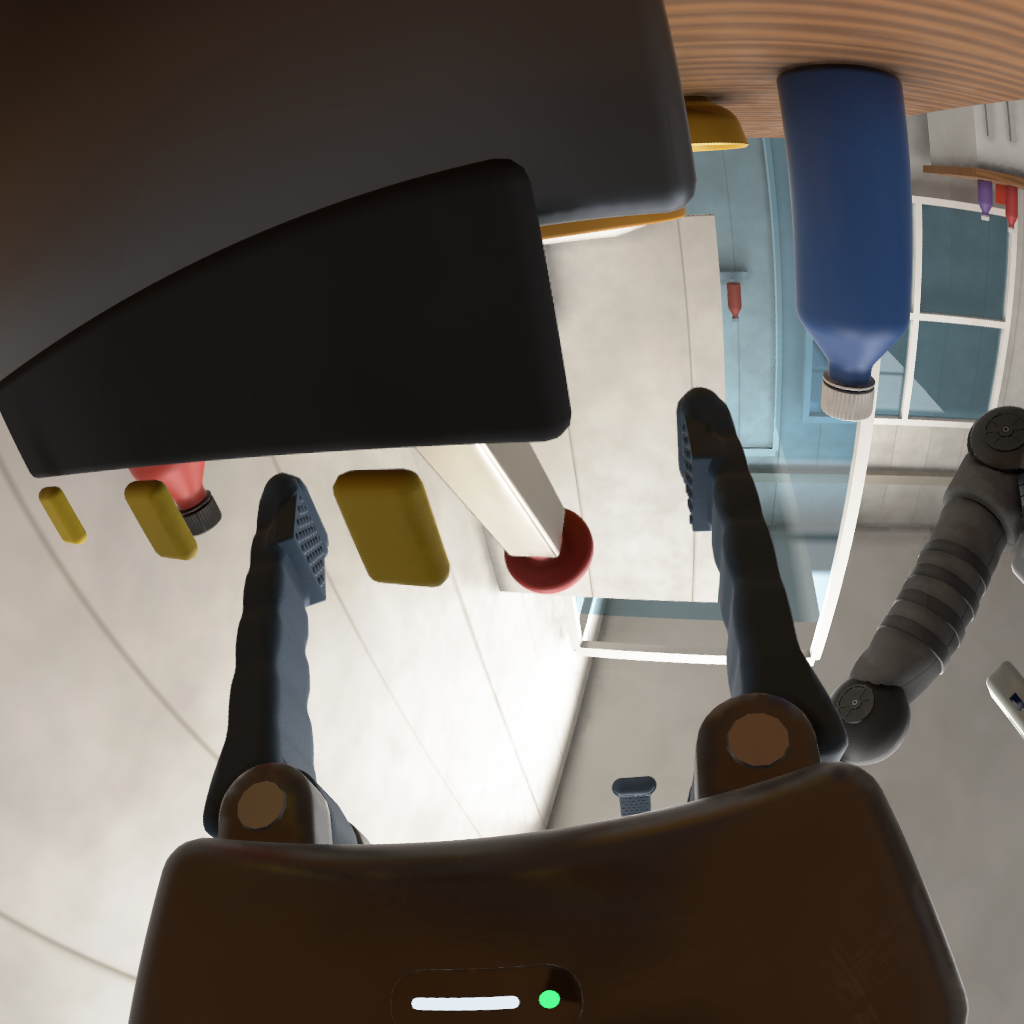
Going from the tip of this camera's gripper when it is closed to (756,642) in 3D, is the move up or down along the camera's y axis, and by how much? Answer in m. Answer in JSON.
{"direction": "down", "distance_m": 0.037}

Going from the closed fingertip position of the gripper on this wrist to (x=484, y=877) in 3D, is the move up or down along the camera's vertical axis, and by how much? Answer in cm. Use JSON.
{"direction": "down", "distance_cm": 5.4}

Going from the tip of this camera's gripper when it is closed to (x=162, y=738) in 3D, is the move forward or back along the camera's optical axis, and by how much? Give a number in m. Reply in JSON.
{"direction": "forward", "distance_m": 0.188}

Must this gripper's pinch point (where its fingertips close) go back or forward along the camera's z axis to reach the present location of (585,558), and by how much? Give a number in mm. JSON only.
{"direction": "forward", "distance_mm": 24}

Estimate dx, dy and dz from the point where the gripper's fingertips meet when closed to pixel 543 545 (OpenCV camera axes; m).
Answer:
(0.017, 0.026, 0.002)

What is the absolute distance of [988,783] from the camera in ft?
3.720

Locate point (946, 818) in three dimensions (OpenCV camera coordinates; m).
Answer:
(1.418, 1.000, 1.116)

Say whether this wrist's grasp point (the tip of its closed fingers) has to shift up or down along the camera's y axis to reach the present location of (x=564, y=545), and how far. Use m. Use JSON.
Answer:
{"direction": "down", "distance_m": 0.027}

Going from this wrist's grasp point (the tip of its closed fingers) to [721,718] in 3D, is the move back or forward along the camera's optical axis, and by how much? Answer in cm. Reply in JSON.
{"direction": "back", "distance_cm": 10.7}

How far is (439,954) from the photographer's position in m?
0.041

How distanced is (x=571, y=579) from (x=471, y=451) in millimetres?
89

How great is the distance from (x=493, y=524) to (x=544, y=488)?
0.78 inches

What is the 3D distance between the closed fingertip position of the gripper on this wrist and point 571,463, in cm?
72.1

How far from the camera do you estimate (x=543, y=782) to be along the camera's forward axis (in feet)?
4.837

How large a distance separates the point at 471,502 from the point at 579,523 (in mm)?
65

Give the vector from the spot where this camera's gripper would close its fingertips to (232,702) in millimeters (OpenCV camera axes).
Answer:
(-50, 53, -83)

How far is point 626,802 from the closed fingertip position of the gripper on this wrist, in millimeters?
336

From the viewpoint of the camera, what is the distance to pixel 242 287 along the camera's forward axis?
1.41 inches

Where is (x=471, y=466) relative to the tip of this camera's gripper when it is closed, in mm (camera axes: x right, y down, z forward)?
(-4, 3, -42)

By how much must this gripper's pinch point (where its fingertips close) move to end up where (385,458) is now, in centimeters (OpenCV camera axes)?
(-16.6, -5.9, 53.5)
